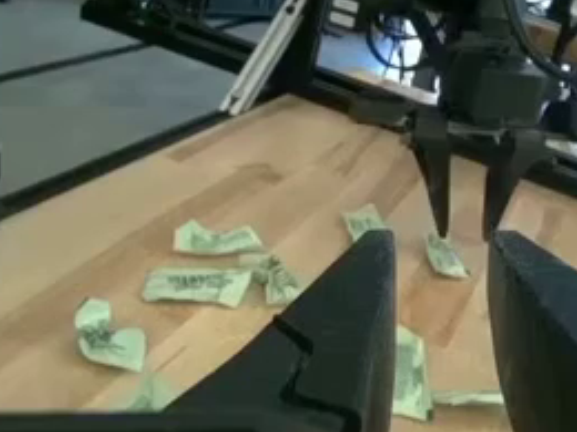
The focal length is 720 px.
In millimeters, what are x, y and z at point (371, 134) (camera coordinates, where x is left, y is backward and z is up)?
(-86, -731, 84)

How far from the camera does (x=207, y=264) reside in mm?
463

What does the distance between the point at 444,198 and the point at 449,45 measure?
108 millimetres

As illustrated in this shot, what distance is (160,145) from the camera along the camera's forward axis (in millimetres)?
608

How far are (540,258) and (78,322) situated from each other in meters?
0.32

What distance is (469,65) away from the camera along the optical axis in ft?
1.51

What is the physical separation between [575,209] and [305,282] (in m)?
0.33

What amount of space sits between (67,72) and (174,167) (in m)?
2.57

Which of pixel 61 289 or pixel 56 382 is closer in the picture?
pixel 56 382

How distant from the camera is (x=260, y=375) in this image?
67 millimetres

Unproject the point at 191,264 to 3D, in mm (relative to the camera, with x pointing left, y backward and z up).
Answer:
(57, -460, -29)

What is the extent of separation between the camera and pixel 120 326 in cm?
39.8

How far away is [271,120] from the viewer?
0.71 metres

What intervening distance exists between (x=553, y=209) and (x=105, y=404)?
451 millimetres

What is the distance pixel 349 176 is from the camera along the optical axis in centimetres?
62.8

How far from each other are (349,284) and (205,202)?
0.45m

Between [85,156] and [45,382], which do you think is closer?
[45,382]

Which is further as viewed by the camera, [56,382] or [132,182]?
[132,182]

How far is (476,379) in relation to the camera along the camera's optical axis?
1.349 ft

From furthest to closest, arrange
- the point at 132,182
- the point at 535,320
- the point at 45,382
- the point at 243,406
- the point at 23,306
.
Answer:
the point at 132,182 > the point at 23,306 > the point at 45,382 > the point at 535,320 > the point at 243,406

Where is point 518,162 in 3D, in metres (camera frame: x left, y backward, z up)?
(-0.162, -0.494, 0.037)

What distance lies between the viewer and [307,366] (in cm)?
6.8

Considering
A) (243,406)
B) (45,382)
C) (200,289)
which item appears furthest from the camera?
(200,289)
